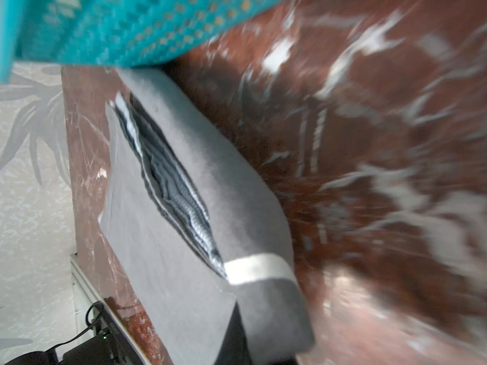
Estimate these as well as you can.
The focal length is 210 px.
Compute the x-y correction (end-effector frame, no approach) needed to point the gripper at the basket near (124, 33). Give it in cm. Format: JSON Positive means right and down.

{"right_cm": -8.0, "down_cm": -10.8}

